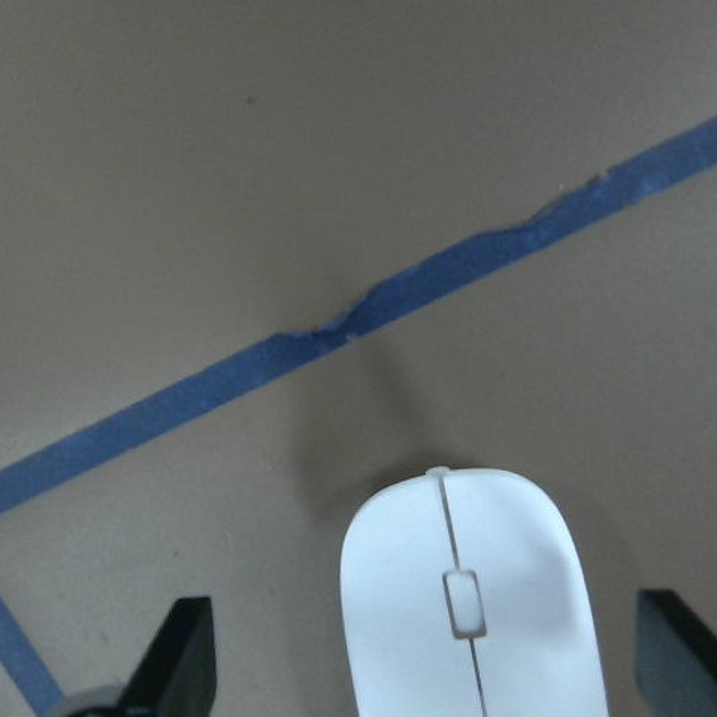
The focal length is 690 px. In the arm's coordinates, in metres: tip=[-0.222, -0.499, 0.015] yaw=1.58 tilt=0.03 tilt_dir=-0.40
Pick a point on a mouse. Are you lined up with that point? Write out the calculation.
Mouse: at (472, 611)
Where the gripper would land: (421, 613)
Error right in the picture ≈ 0.011 m
Error up in the picture ≈ 0.002 m
Picture right, in the arm's axes = (cos(yaw), sin(yaw)) = (cos(1.58), sin(1.58)) = (-0.009, 1.000)
Picture up, in the arm's axes = (-sin(yaw), cos(yaw)) = (-1.000, -0.009)
Move = error right × picture right + error up × picture up = 0.011 × (-0.009, 1.000) + 0.002 × (-1.000, -0.009) = (-0.002, 0.011) m
New position = tip + move = (-0.222, -0.499) + (-0.002, 0.011) = (-0.224, -0.488) m
Distance to move = √((-0.002)² + 0.011²) = 0.011 m
Lined up (within 0.02 m)? 0.011 < 0.02, so yes
